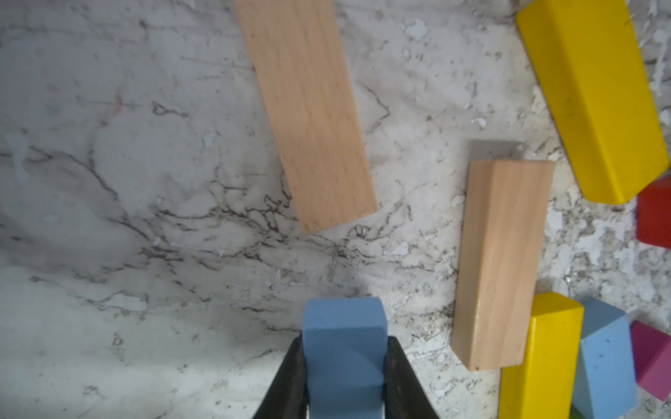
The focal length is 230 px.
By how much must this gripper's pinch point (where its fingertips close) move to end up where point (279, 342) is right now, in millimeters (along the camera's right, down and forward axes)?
(-27, 5, 12)

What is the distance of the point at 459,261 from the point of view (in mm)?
115

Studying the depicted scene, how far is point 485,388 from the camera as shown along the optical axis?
0.438 feet

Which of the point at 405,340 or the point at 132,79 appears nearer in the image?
the point at 132,79

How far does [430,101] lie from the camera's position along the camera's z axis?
0.327 feet

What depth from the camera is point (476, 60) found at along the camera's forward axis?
100mm

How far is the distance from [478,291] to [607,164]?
0.249ft

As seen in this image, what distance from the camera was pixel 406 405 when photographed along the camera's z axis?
62mm

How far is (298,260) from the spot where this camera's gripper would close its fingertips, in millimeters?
36

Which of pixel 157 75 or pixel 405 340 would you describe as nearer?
pixel 157 75

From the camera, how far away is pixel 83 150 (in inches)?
3.24

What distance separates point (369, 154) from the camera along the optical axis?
0.10 m

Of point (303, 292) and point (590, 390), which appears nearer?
point (303, 292)

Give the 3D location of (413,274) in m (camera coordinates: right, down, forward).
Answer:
(0.036, 0.027, 0.113)

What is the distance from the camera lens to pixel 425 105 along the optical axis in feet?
0.33

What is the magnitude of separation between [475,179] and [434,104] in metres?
0.04

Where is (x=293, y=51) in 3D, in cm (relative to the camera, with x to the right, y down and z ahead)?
(-1.5, -4.9, 7.5)

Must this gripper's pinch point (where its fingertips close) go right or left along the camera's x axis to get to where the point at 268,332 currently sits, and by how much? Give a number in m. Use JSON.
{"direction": "left", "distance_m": 0.032}

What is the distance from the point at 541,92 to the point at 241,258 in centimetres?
15.1

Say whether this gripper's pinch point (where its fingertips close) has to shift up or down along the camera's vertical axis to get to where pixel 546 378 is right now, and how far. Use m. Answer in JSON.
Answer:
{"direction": "down", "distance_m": 0.028}

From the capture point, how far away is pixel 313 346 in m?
0.08

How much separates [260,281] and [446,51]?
0.390ft

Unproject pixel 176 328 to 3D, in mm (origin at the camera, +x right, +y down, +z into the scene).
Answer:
(-68, 45, 99)

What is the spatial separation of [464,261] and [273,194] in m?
0.09

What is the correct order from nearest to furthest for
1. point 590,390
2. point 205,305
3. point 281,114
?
point 281,114 < point 205,305 < point 590,390

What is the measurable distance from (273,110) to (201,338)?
94 millimetres

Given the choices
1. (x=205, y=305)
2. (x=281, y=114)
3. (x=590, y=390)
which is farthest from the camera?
(x=590, y=390)
